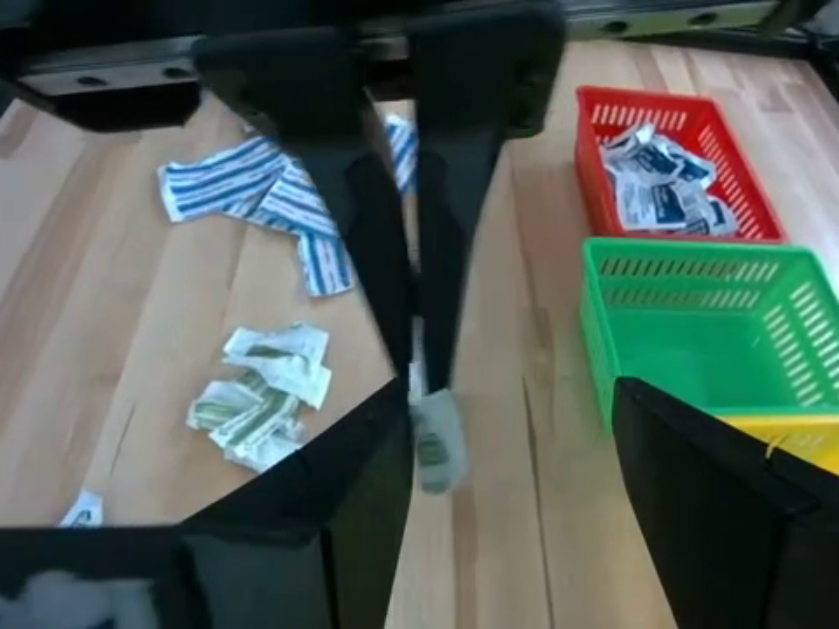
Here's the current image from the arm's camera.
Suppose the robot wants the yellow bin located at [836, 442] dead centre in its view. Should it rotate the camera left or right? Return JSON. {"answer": "right"}
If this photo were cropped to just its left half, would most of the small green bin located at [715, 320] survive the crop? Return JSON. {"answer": "no"}
